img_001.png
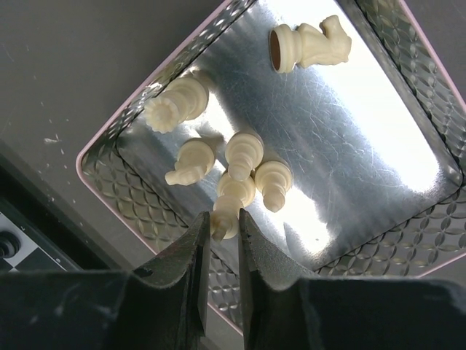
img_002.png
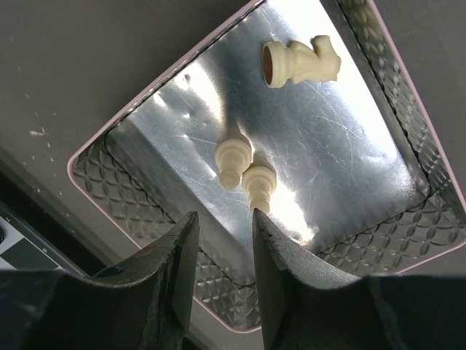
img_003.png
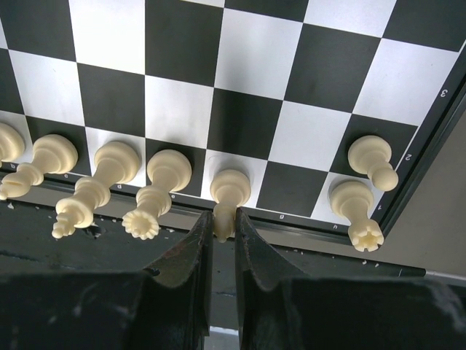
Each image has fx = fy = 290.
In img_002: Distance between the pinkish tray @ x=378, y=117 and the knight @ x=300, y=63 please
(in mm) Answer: 65
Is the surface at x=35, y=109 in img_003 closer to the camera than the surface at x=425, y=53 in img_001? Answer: no
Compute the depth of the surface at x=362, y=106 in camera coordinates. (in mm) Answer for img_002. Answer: 174
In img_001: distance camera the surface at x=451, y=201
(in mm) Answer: 180
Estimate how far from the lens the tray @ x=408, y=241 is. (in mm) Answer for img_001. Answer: 180
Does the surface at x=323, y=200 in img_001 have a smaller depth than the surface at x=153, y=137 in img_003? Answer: no
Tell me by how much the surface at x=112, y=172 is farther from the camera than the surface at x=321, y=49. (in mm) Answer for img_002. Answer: 41
